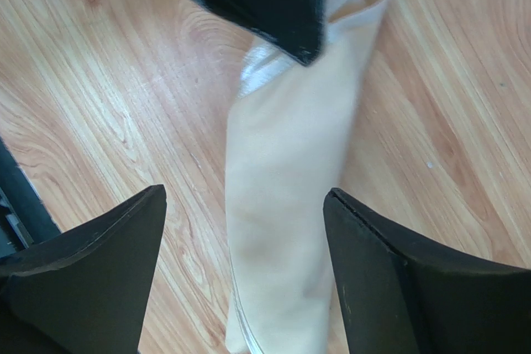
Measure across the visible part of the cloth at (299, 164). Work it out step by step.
True size ~ 7.2 cm
Edges: (226, 152), (341, 172)
Apparent size = sqrt((341 - 226)**2 + (172 - 152)**2) = 117 px
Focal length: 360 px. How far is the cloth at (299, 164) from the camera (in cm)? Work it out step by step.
Depth = focal length * true size / apparent size = 360 * 7.2 / 117 = 22.2 cm
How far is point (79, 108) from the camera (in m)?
0.250
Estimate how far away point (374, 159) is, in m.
0.234
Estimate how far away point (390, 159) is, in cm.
23.3
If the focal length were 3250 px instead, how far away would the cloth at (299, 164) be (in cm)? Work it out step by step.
Depth = focal length * true size / apparent size = 3250 * 7.2 / 117 = 200.0 cm
